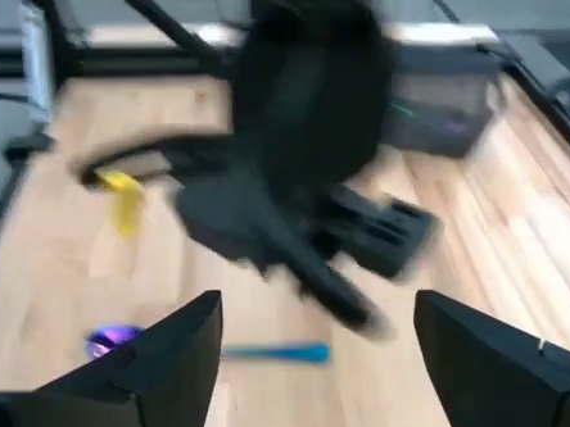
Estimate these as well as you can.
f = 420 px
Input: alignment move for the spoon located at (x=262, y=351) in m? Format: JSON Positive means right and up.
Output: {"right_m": -0.031, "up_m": -0.171}
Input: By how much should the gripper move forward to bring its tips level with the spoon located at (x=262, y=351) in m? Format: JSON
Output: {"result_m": 0.211}
